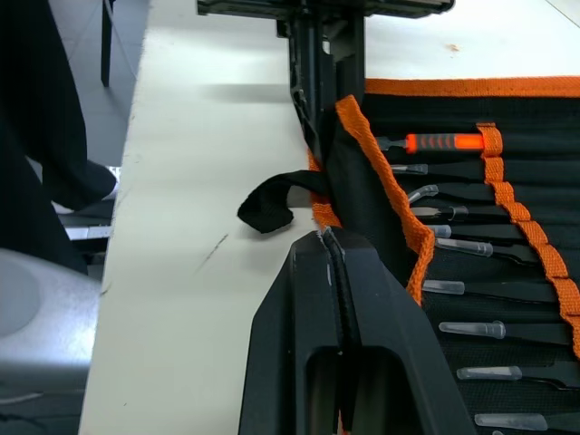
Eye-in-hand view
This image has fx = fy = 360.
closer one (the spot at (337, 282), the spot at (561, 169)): The spot at (337, 282)
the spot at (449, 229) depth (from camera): 5.8 inches
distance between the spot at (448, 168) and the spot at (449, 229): 1.2 inches
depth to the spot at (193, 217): 5.7 inches
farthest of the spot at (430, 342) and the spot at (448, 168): The spot at (448, 168)
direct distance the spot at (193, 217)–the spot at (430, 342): 4.3 inches
